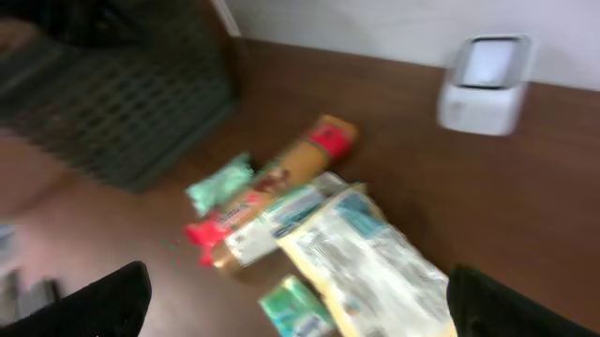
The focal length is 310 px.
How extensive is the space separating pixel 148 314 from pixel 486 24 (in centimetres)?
66.5

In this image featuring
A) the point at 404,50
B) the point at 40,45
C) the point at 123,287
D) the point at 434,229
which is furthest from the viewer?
the point at 404,50

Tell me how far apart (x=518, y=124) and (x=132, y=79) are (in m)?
0.622

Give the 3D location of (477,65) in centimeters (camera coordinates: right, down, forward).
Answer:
(25.3, -14.4, 42.4)

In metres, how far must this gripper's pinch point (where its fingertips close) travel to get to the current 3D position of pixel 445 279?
0.255

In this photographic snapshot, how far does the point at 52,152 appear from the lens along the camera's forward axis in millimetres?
508

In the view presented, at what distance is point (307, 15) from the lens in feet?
2.346

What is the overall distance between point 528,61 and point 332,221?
0.334 meters

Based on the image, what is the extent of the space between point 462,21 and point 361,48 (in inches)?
8.98

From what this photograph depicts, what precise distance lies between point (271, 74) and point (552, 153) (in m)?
0.589

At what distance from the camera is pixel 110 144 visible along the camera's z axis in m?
0.555

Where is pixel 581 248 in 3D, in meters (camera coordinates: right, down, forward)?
(0.291, 0.083, 0.308)

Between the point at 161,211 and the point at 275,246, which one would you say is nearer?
the point at 275,246

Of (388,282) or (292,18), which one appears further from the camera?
(292,18)

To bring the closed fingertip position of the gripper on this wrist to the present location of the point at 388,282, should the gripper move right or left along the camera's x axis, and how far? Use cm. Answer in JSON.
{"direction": "right", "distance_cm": 9.5}

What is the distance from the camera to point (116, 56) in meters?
0.501

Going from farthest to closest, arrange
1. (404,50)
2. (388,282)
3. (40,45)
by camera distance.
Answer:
(404,50) > (40,45) > (388,282)

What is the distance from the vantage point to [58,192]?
754 millimetres

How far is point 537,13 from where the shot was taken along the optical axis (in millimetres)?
410

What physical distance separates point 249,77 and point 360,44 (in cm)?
29.5

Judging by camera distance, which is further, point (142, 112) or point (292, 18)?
point (292, 18)

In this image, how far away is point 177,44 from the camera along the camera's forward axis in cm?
56.6

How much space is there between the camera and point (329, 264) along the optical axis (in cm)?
34.5

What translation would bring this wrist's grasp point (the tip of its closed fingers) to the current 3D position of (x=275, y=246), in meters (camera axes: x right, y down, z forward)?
(-0.030, 0.073, 0.317)

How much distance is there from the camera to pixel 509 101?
15.30 inches

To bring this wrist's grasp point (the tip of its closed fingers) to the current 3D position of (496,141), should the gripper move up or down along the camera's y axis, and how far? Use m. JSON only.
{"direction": "up", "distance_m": 0.071}

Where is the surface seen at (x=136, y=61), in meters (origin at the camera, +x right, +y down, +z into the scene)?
(-0.280, -0.185, 0.526)
